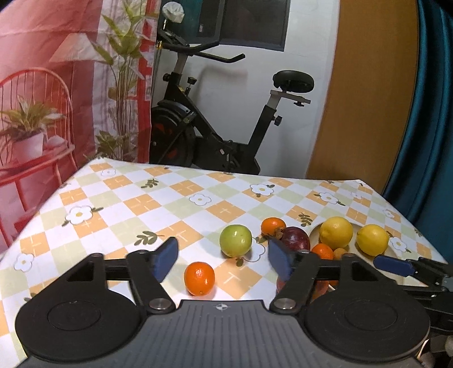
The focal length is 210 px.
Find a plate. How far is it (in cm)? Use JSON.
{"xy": [353, 245], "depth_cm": 33.4}
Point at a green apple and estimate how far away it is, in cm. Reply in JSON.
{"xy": [235, 240], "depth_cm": 28.0}
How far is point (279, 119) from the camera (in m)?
0.98
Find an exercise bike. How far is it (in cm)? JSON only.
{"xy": [175, 118], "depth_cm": 115.4}
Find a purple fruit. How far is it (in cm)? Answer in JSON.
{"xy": [294, 238], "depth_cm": 26.7}
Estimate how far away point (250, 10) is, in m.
1.06
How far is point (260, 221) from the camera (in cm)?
38.3
